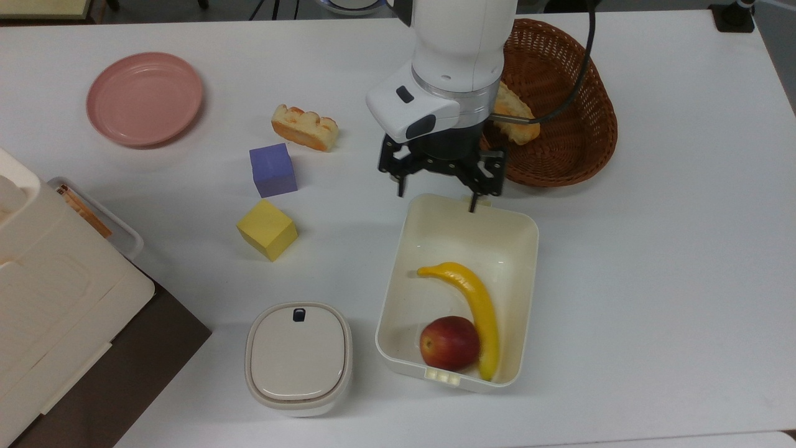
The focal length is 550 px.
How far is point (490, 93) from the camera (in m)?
0.522
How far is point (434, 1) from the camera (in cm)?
44.3
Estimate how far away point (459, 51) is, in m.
0.467
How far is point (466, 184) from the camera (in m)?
0.645
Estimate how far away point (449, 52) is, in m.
0.471
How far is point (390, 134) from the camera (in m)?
0.522
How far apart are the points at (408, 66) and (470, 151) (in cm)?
11.5
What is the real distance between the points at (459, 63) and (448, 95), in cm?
3.5
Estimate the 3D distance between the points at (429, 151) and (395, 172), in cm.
8.9
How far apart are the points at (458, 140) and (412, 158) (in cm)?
10.1
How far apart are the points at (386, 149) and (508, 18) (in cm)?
22.6
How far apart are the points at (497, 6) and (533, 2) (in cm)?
14.4
